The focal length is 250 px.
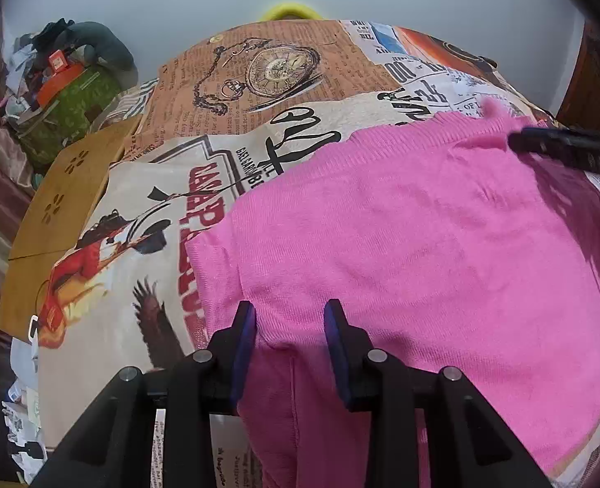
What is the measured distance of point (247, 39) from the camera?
14.86 inches

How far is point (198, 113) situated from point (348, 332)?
36.5 cm

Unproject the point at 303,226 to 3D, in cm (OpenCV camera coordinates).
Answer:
(0.2, -0.9, 13.8)

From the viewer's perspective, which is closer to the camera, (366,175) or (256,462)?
(256,462)

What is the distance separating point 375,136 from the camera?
17.5cm

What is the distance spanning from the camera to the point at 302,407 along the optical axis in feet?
0.30

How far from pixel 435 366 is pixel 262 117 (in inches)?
13.68

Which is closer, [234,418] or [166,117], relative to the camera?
[234,418]

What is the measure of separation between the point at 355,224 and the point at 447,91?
0.26 m

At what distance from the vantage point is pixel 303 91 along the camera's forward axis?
0.32 m

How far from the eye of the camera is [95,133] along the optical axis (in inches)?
17.26

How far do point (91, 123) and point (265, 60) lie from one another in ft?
2.45

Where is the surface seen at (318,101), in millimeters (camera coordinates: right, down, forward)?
(25, -183, 290)

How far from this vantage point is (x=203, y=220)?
0.18 m

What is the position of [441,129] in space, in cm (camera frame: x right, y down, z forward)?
(11.1, -8.9, 16.2)

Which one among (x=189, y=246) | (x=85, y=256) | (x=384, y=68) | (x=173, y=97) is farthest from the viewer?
(x=173, y=97)

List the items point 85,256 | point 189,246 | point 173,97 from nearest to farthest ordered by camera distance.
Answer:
point 189,246 < point 85,256 < point 173,97

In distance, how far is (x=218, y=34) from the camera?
40.5 centimetres

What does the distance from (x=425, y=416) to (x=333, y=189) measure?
0.13 metres

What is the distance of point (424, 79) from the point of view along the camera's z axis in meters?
0.26

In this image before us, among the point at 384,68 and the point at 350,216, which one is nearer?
the point at 350,216

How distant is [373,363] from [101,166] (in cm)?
52.1

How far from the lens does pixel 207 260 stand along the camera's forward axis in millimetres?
127
